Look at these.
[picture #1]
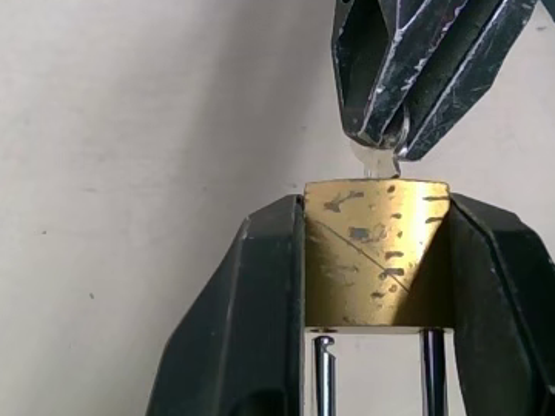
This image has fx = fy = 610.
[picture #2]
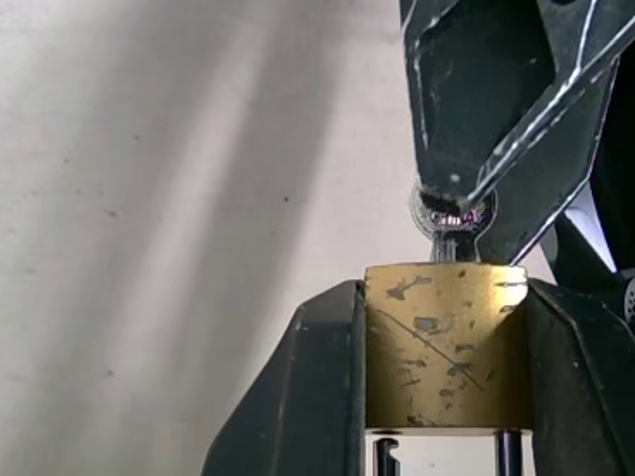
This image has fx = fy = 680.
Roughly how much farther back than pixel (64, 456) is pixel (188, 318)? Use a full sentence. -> Along the optical axis, pixel (188, 318) lies beyond pixel (64, 456) by 2.5 cm.
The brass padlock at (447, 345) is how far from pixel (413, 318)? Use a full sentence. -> The estimated distance from the brass padlock at (447, 345) to pixel (413, 318) is 0.6 cm.
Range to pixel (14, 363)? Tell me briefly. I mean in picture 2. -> Measured from the camera, pixel (14, 363) is 14.1 cm away.
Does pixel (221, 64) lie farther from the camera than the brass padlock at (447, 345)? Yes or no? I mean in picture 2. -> Yes
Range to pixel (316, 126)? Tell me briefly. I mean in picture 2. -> Pixel (316, 126) sits 20.8 cm from the camera.
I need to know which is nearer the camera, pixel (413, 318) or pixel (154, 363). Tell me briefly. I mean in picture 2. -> Depth-wise, of pixel (413, 318) and pixel (154, 363), the nearer is pixel (413, 318).
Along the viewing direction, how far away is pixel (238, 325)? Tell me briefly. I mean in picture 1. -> Pixel (238, 325) is at a depth of 6.7 cm.
